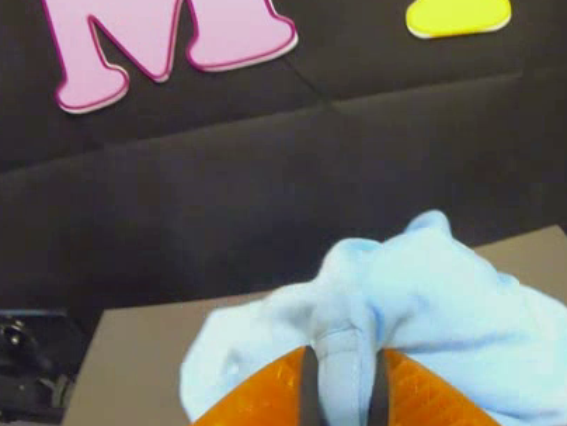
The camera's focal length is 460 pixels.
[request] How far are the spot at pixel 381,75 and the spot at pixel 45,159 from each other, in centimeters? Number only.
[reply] 52.9
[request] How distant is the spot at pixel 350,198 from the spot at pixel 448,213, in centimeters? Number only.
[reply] 17.6
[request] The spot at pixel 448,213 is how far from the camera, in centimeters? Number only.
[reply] 73.7
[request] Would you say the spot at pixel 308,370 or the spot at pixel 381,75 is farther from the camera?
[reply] spot at pixel 381,75
